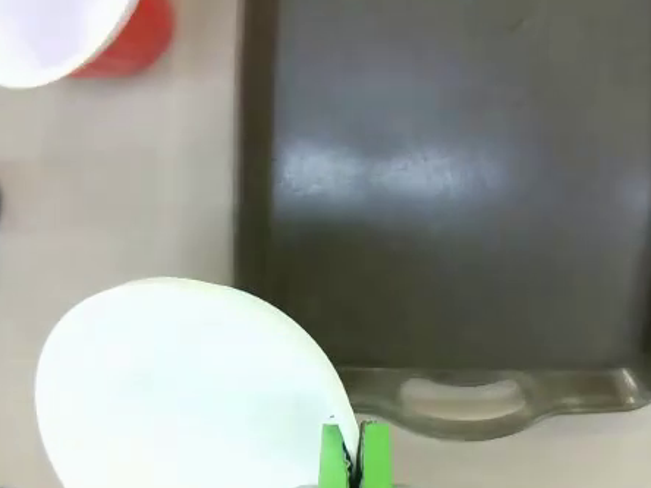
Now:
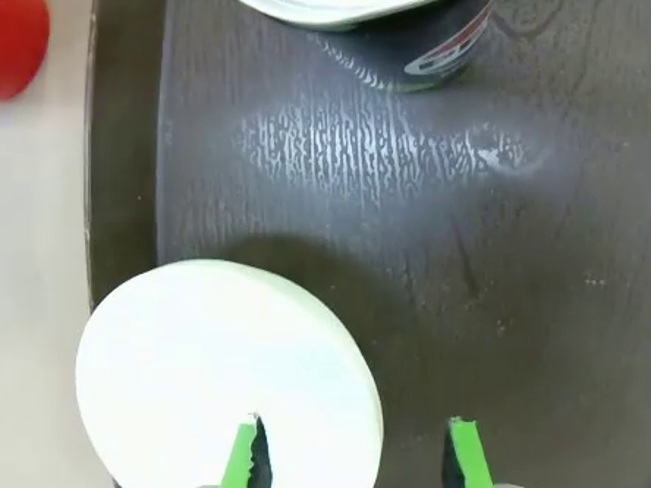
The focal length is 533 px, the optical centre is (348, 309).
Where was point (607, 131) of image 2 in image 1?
[563, 84]
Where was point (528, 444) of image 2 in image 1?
[539, 294]
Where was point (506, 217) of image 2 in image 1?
[509, 139]
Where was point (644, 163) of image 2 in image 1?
[587, 102]
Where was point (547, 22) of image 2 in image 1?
[523, 23]
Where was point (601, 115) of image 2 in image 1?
[559, 75]
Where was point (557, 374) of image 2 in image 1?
[552, 240]
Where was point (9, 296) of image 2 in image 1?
[127, 233]
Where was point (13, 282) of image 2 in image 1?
[133, 219]
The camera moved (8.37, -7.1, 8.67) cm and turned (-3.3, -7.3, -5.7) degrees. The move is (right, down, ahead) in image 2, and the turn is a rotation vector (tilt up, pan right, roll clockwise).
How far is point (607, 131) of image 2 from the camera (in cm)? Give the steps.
Same point in image 1: (563, 84)
Lens distortion: too large to triangulate
Depth by eye ≈ 16.8 cm
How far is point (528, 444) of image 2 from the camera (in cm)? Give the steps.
Same point in image 1: (539, 294)
Lens distortion: too large to triangulate
Depth by eye ≈ 21.4 cm
